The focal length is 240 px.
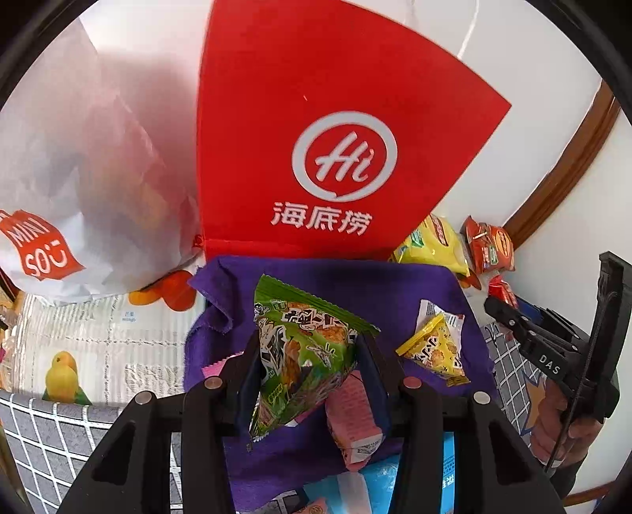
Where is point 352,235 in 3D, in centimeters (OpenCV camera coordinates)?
(4.2, -4.1, 24.4)

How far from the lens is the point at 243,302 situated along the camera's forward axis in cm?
24.2

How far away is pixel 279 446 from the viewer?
166mm

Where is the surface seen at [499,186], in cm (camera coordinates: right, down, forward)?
(38.9, -18.3, 36.6)

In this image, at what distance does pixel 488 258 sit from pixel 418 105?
1.338ft

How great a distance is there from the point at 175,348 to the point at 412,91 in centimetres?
29.0

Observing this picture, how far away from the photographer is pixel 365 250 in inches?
10.54

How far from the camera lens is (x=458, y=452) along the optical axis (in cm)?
5.2

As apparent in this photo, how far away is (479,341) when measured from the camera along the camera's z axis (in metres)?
0.263

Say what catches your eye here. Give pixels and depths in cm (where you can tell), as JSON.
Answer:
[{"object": "yellow packet", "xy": [435, 348], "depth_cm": 23.0}, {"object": "tall red paper bag", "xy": [332, 150], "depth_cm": 16.1}, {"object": "purple cloth", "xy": [356, 285], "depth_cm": 29.0}, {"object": "pink packet", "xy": [354, 415], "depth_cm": 16.1}, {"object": "green snack packet", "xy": [302, 352], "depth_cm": 8.6}, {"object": "white plastic bag", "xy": [59, 178]}]

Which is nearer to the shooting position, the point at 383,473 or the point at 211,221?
the point at 383,473

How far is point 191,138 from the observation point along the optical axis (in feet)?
0.681

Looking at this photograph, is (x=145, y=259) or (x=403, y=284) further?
(x=403, y=284)

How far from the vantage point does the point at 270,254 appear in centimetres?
24.9

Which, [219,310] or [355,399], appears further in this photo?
[219,310]

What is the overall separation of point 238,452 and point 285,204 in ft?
0.672

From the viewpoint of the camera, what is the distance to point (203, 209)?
0.619 ft

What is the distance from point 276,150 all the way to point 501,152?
0.408 meters
